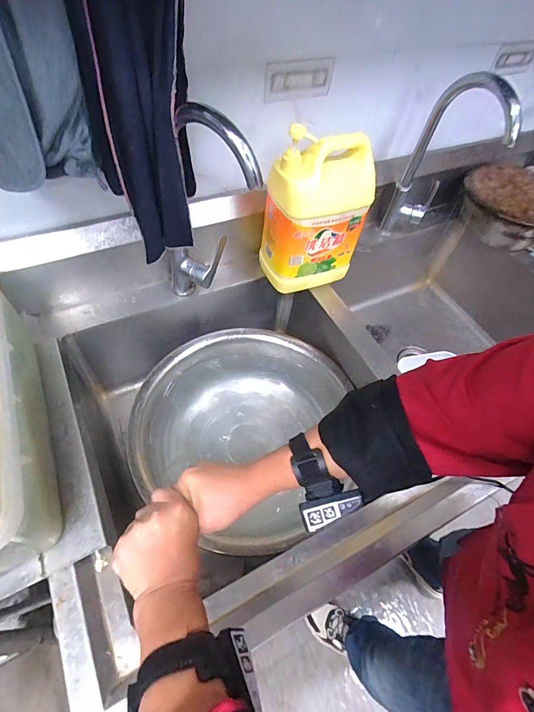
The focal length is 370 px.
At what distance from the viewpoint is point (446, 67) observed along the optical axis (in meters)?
0.870

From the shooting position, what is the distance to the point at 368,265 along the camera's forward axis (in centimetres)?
112.8

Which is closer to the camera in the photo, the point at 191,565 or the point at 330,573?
the point at 191,565

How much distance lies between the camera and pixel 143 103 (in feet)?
1.633

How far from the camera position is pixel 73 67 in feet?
1.390

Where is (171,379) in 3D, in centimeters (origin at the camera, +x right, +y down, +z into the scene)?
(-21.1, 5.2, 81.4)

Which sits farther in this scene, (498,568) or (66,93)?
(66,93)

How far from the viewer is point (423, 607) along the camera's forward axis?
3.948 ft

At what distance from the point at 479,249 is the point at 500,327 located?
0.922 feet

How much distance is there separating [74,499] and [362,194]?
27.20 inches

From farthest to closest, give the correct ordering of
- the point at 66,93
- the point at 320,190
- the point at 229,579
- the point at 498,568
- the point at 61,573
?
the point at 229,579 → the point at 320,190 → the point at 61,573 → the point at 66,93 → the point at 498,568

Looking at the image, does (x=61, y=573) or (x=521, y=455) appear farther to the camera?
(x=61, y=573)

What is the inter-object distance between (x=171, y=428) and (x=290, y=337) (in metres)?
0.344

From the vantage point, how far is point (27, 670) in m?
1.069

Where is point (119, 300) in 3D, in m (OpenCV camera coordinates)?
(-0.310, -0.117, 0.774)

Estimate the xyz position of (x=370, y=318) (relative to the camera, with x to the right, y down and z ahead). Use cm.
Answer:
(32.3, -11.7, 114.2)

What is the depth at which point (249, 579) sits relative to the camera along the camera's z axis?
501 millimetres

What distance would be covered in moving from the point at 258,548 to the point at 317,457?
0.329 meters

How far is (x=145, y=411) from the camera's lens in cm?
75.7

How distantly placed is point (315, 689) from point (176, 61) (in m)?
1.506

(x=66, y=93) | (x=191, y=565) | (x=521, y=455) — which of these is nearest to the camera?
(x=521, y=455)

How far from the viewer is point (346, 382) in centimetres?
84.3

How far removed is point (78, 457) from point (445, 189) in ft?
3.749
